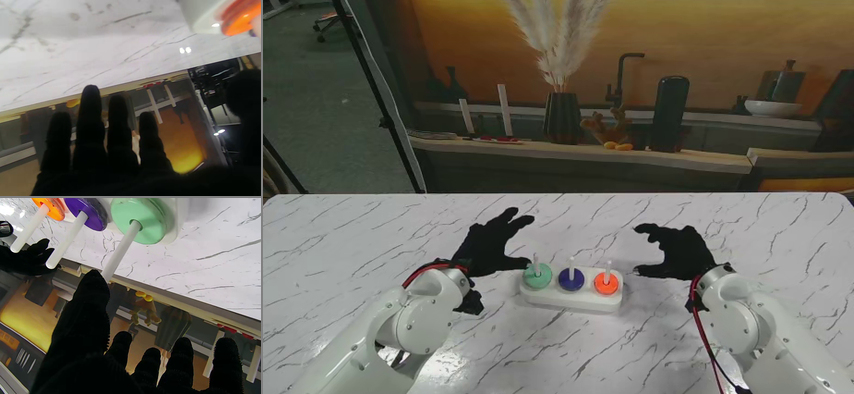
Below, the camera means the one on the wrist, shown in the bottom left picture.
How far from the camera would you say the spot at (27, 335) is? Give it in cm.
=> 91.4
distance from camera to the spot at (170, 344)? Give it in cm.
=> 61.2
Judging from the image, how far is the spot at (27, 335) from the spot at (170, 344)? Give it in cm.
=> 83.9
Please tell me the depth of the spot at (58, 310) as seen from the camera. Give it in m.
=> 0.893
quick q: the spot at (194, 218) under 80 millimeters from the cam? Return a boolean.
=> false
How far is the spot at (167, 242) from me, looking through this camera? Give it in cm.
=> 17.2
